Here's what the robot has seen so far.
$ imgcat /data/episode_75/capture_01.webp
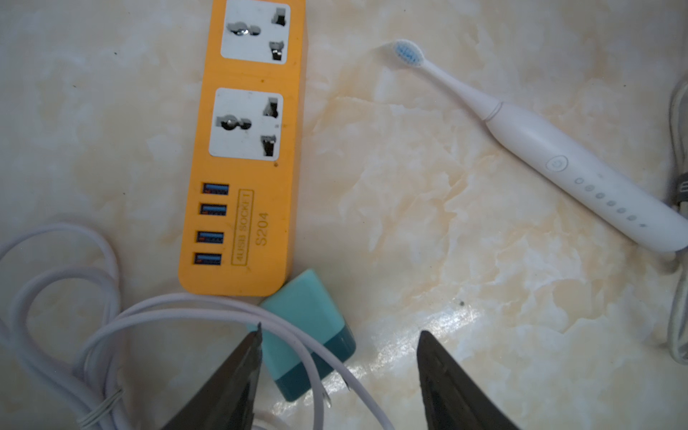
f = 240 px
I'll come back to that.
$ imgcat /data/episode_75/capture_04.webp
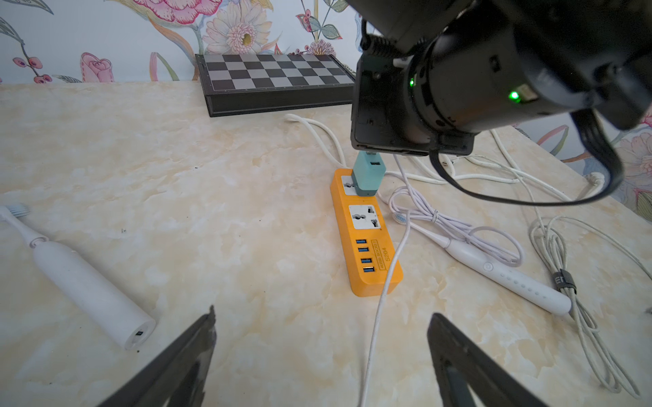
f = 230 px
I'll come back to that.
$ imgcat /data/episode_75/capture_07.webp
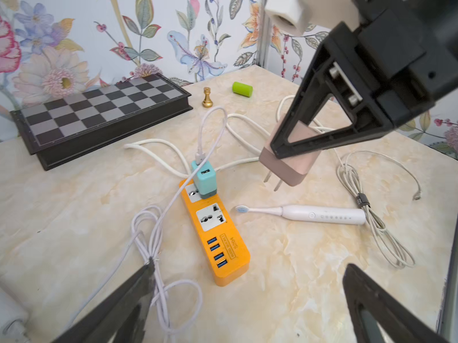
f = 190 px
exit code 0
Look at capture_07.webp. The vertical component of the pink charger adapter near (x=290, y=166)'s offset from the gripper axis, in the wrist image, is 2.0 centimeters up.
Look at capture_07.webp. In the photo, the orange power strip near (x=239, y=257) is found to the left of the gripper.
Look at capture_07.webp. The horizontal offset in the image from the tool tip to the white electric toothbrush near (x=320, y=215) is 11.2 centimeters right.
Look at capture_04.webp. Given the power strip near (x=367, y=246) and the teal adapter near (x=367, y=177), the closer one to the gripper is the power strip.
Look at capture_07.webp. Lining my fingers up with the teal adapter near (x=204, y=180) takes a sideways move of 6.3 centimeters left.
